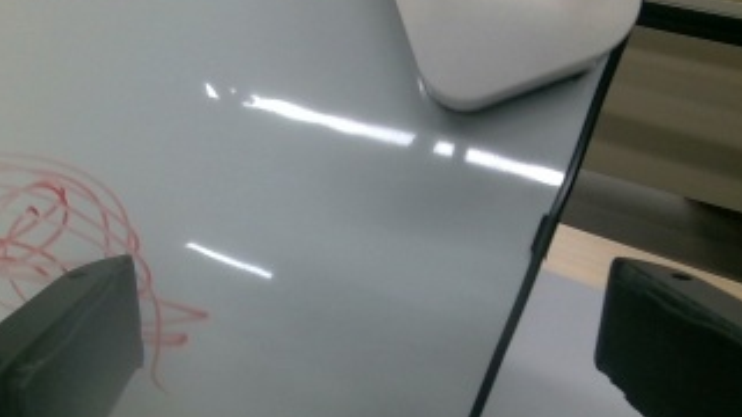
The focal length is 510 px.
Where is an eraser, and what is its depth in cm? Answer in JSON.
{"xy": [513, 24], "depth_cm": 14.3}
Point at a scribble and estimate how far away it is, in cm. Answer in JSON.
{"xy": [5, 232], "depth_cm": 21.5}
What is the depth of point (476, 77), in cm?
14.5
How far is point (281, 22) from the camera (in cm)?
18.6
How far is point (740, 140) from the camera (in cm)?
119.8
